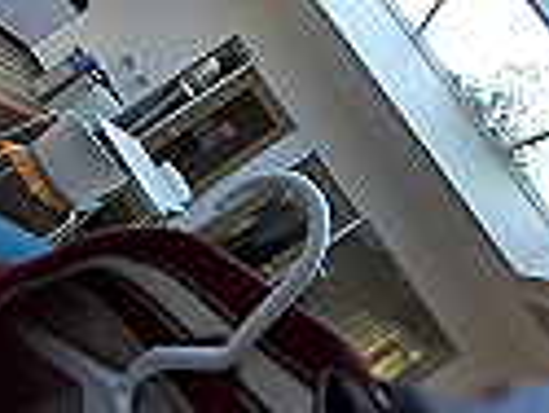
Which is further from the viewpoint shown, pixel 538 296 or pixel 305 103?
pixel 305 103

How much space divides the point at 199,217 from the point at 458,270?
2.536 meters

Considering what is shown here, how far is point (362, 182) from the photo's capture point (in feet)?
12.563

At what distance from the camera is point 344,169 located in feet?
12.621

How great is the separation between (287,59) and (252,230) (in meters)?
1.793

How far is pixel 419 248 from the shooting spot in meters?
3.648

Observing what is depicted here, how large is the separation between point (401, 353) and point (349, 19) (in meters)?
3.108

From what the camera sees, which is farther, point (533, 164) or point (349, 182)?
point (349, 182)

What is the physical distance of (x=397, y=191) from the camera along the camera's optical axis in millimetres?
3791

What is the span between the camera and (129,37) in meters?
4.183

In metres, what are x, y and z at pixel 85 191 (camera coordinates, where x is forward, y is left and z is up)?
(1.907, 0.912, 0.074)

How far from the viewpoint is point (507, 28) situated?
105.66 inches

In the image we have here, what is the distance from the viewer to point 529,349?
3.306 metres

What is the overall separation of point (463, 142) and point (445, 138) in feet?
0.459

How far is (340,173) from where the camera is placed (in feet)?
12.627

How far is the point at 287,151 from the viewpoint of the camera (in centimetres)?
391.8

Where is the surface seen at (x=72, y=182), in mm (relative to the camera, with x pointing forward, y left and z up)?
(1893, 968, 115)

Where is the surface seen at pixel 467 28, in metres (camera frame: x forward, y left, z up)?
(2.977, -1.452, 1.336)

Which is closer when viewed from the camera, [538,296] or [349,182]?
[538,296]

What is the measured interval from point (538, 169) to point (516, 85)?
2.054 feet

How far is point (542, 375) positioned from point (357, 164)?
7.978 feet
